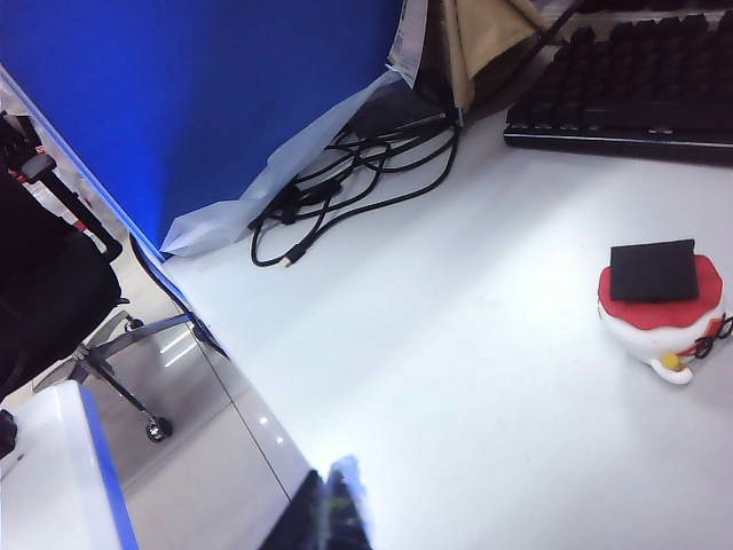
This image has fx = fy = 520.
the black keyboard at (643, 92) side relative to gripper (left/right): Right.
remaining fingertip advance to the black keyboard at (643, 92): 0.329 metres.
